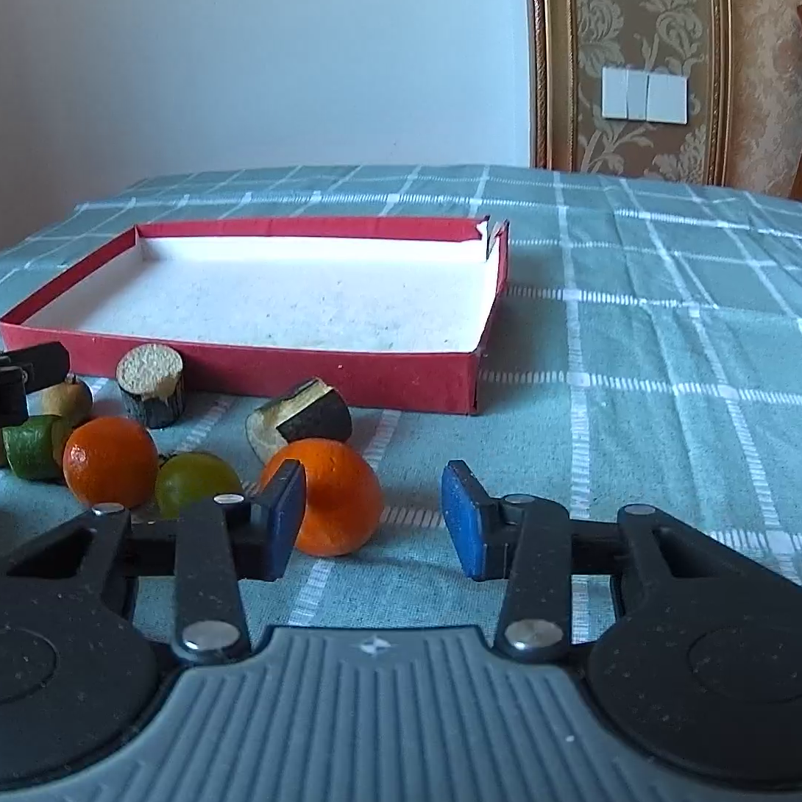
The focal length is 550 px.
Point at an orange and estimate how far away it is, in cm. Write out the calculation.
Position in the image: (339, 499)
Edges: (295, 441), (358, 550)
Size in the image = sqrt((358 - 295)^2 + (550 - 441)^2) = 126 px
Physical size ≈ 4.4 cm
Depth = focal length * physical size / size in the image = 550 * 4.4 / 126 = 19.2 cm
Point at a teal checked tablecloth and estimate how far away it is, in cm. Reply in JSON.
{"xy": [711, 330], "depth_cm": 31.1}
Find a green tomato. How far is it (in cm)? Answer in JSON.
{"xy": [197, 483], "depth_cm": 19.1}
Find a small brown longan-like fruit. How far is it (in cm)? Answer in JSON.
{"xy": [68, 398], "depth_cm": 26.1}
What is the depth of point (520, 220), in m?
0.506
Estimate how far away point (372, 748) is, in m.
0.040
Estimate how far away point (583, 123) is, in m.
0.843
